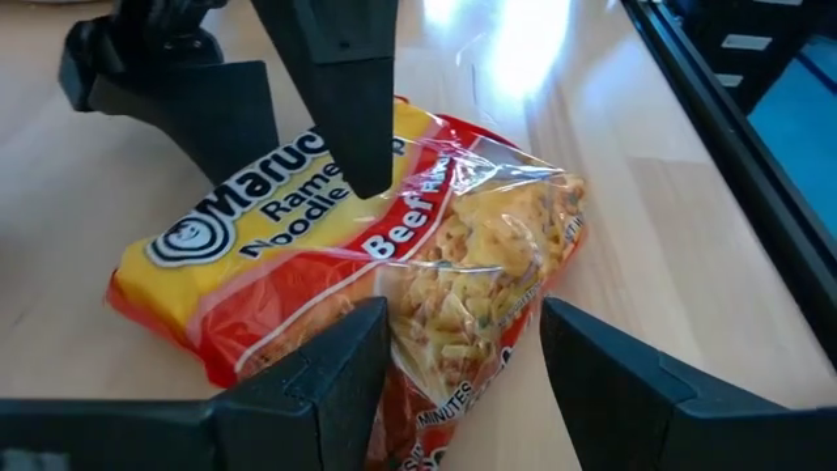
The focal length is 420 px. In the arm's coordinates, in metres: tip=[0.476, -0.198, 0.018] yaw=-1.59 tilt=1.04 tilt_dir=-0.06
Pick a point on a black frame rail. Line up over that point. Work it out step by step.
Black frame rail: pixel (798, 241)
Going straight down, the gripper lands at: (460, 316)
Offset right in the image ≈ 0.123 m
Offset up in the image ≈ 0.038 m
Image right, in the arm's axes = (cos(yaw), sin(yaw)) = (cos(-1.59), sin(-1.59)) = (-0.019, -1.000)
Image up, in the arm's axes = (-sin(yaw), cos(yaw)) = (1.000, -0.019)
Move = offset right * image right + offset up * image up = 0.123 * (-0.019, -1.000) + 0.038 * (1.000, -0.019) = (0.036, -0.124) m
Goal = tip + move = (0.476, -0.198) + (0.036, -0.124) = (0.512, -0.322) m
Length of the move = sqrt(0.036^2 + (-0.124)^2) = 0.129 m
Lined up already (within 0.02 m)? 0.129 >= 0.02, so no
